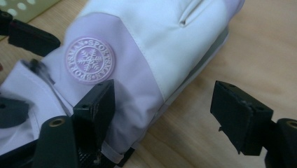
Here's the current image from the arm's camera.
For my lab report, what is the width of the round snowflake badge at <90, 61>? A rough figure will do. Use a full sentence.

The width across the round snowflake badge at <90, 61> works out to 3 centimetres.

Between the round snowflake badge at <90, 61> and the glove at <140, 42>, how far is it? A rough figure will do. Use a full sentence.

In the real scene, the glove at <140, 42> and the round snowflake badge at <90, 61> are separated by 4 centimetres, point to point.

